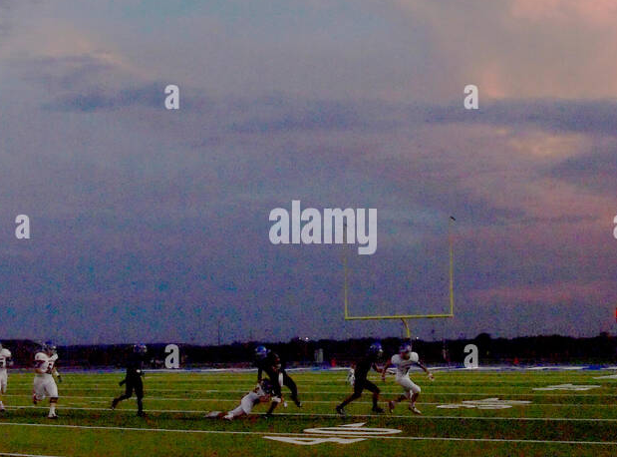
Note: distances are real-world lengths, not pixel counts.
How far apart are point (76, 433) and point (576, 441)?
8.28m

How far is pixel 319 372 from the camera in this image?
4679 cm

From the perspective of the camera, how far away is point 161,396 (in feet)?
88.3

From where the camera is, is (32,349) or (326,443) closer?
(326,443)

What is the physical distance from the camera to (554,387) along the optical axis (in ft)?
93.9

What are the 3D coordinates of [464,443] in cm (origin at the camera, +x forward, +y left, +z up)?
(1369, -231, -317)

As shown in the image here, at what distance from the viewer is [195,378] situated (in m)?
41.5

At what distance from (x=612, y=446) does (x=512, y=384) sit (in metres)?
18.2

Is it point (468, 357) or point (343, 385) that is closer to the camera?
point (343, 385)

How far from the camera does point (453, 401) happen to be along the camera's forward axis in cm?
2270

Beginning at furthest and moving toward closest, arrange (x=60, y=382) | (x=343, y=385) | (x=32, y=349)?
1. (x=32, y=349)
2. (x=60, y=382)
3. (x=343, y=385)

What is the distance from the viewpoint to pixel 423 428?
1604 cm

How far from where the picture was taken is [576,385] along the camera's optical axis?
29.4 meters

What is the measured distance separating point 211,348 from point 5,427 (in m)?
45.7

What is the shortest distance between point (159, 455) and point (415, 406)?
28.4ft

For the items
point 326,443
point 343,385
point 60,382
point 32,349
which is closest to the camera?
point 326,443

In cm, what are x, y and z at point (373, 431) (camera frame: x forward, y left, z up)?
(1554, -108, -339)

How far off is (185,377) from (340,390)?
52.8 ft

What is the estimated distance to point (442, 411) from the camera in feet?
64.5

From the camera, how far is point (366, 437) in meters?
14.6

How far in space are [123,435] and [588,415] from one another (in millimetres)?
8943

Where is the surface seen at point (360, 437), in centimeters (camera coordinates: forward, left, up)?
(1464, -82, -329)
